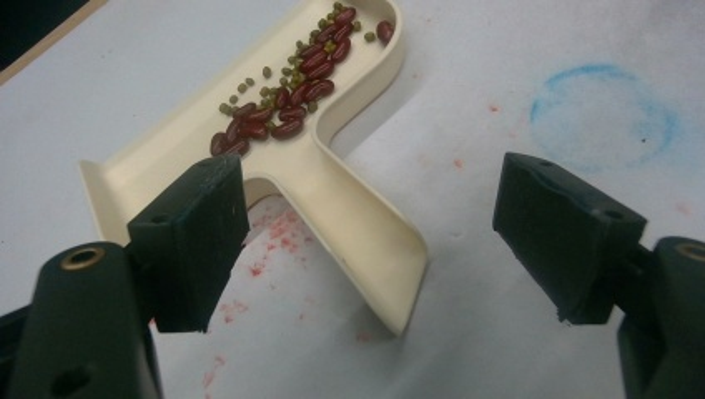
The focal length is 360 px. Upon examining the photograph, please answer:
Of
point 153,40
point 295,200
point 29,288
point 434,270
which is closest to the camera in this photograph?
point 434,270

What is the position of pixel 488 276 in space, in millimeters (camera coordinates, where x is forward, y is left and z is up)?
(122, -46, -26)

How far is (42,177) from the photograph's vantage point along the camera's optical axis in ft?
0.780

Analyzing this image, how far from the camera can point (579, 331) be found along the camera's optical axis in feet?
0.349

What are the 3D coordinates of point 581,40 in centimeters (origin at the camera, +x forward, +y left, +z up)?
(15.2, -9.7, 6.8)

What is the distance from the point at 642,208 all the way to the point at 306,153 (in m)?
0.131

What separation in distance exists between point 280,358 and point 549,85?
5.93 inches

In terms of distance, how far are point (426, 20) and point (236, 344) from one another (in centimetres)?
17.7

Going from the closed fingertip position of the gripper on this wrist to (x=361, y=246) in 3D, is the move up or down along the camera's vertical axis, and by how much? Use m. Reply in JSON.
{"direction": "down", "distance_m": 0.023}

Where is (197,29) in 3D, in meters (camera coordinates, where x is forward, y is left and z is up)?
(0.258, 0.112, 0.123)

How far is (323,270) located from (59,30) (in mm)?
435

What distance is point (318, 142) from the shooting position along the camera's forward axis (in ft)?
0.484

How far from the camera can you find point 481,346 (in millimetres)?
113

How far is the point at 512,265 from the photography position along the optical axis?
121 millimetres

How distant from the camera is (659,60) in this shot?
13.7cm

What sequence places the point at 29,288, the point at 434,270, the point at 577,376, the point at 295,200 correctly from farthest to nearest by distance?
the point at 29,288 → the point at 295,200 → the point at 434,270 → the point at 577,376

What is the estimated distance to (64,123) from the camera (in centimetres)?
25.8

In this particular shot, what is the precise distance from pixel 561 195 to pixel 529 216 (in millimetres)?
13

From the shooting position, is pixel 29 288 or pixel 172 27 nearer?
pixel 29 288

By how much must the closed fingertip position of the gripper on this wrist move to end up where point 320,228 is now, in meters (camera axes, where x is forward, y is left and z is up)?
(0.042, 0.018, -0.017)

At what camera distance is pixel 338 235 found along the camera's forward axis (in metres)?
0.147

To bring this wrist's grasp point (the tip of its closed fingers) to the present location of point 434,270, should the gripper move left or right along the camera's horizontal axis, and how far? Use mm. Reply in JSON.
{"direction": "right", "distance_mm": 24}

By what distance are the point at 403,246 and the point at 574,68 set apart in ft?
0.335

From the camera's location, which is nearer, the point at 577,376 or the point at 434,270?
the point at 577,376

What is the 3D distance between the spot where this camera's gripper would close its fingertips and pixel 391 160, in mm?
50

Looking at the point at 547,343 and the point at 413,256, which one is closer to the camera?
the point at 547,343

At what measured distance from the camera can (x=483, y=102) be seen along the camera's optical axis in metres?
0.154
